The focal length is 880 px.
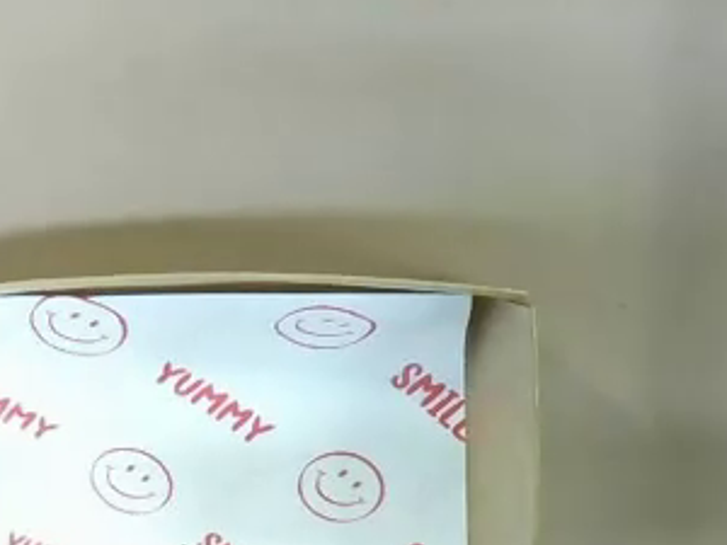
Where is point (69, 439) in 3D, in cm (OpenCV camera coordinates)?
(-6.2, 3.4, 17.5)

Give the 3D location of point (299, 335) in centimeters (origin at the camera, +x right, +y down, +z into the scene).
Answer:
(-1.2, 1.1, 16.1)

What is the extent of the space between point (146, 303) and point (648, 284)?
9.3 cm

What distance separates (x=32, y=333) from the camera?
15.5cm

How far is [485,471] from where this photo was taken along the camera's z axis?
0.176 metres

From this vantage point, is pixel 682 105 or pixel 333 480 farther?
pixel 333 480

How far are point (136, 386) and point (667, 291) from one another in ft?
0.347

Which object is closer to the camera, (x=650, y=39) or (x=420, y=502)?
(x=650, y=39)

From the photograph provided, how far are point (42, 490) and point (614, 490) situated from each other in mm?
123

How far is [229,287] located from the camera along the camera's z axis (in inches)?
5.88

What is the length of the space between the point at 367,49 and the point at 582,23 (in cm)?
3.9

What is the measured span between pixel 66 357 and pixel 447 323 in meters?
0.072

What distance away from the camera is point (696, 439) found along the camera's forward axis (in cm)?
17.2

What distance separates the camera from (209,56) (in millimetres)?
158

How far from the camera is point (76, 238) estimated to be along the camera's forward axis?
171 millimetres

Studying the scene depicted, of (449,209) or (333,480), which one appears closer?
(449,209)

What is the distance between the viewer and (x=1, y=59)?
0.161m

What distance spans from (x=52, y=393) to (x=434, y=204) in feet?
0.274

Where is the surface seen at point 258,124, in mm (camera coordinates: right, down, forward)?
(-20, -27, 161)

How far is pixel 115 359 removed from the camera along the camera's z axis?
0.537 ft

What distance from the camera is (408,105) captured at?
157 mm
